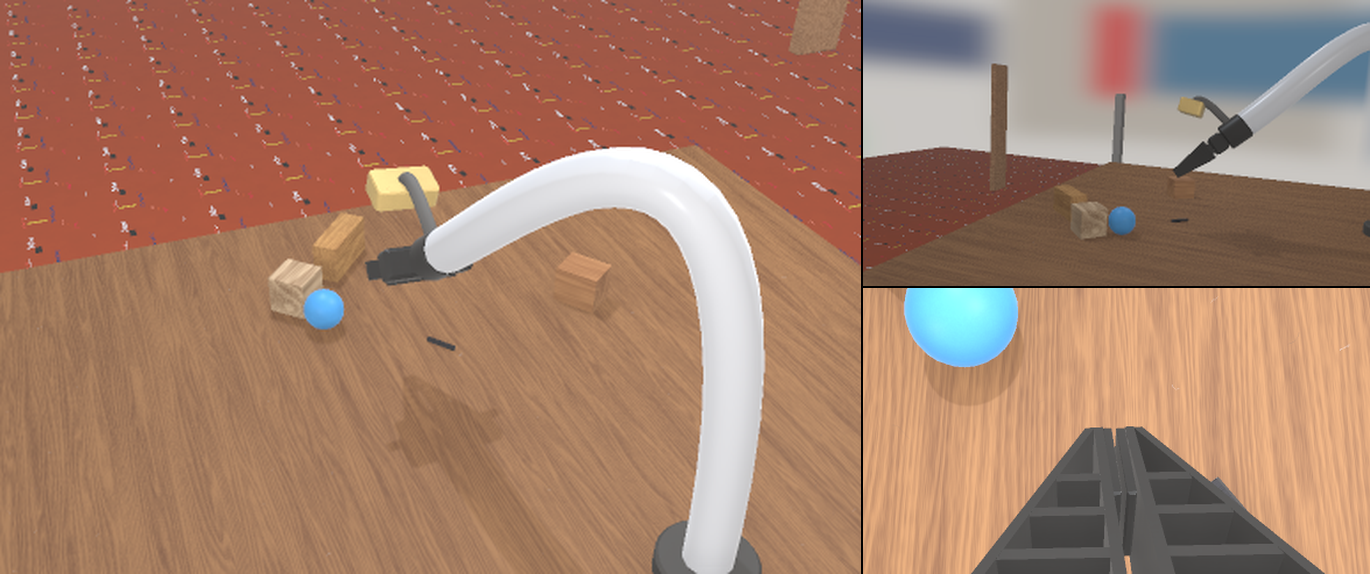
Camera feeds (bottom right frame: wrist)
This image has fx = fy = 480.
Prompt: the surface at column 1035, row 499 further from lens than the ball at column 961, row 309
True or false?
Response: False.

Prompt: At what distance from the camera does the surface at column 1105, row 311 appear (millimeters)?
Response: About 220 millimeters.

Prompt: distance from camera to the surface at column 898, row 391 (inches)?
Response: About 8.3 inches.

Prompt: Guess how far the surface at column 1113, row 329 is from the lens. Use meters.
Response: About 0.218 meters.

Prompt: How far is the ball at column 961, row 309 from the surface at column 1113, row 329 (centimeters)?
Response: About 7.2 centimeters.

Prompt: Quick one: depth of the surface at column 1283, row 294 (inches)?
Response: About 8.7 inches.

